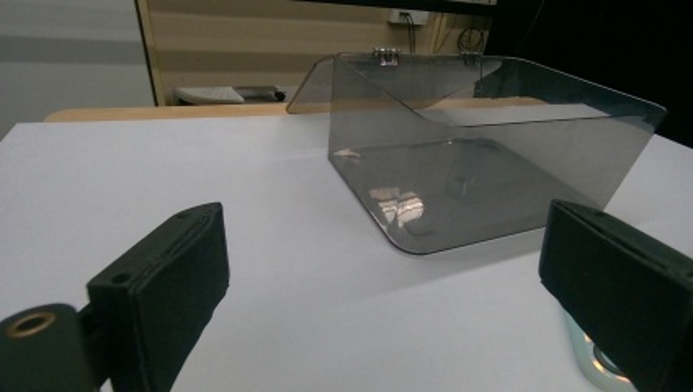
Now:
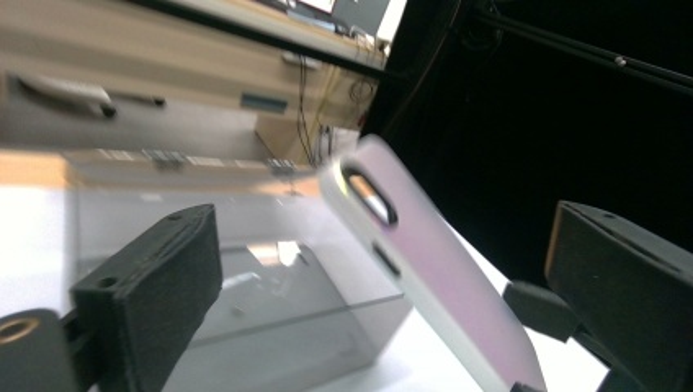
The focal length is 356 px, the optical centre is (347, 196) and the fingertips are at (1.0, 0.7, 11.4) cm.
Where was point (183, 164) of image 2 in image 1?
[400, 56]
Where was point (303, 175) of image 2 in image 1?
[489, 61]
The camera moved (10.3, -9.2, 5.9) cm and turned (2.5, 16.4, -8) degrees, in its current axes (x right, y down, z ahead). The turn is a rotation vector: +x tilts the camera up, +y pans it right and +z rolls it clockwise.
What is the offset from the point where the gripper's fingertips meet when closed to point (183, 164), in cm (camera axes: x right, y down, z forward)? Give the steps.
In image 1: (400, 56)
Lens distortion: small
Corrected for the turn = (400, 56) rotated by (-2.5, -16.4, 8) degrees = (315, 76)
Parallax in x = 315 - 183 = 132 px
Pixels from centre = 315 - 347 = -32 px
Depth = (focal length * move right - pixels from centre * move ahead) / parallax = (356 * 10.3 - (-32) * 5.9) / 132 = (3666.8 - (-188.8)) / 132 = 3855.6 / 132 = 29.2 cm
Right of the camera = (x - centre x) * depth / focal length = (183 - 347) * 29.2 / 356 = -13.5 cm
Down from the camera = (y - centre y) * depth / focal length = (164 - 196) * 29.2 / 356 = -2.6 cm
From the fingertips = (right, down, depth) - fingertips = (-13.5, -2.6, 29.2) - (1.0, 0.7, 11.4) = (-14.5, -3.3, 17.8) cm
Between the fingers? no
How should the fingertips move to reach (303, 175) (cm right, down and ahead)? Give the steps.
In image 1: (489, 61)
Lens distortion: small
Corrected for the turn = (489, 61) rotated by (-2.5, -16.4, 8) degrees = (394, 100)
Parallax in x = 394 - 303 = 91 px
Pixels from centre = 394 - 347 = 47 px
Depth = (focal length * move right - pixels from centre * move ahead) / parallax = (356 * 10.3 - 47 * 5.9) / 91 = (3666.8 - 277.3) / 91 = 3389.5 / 91 = 37.2 cm
Right of the camera = (x - centre x) * depth / focal length = (303 - 347) * 37.2 / 356 = -4.6 cm
Down from the camera = (y - centre y) * depth / focal length = (175 - 196) * 37.2 / 356 = -2.2 cm
From the fingertips = (right, down, depth) - fingertips = (-4.6, -2.2, 37.2) - (1.0, 0.7, 11.4) = (-5.6, -2.9, 25.8) cm
Between the fingers? no
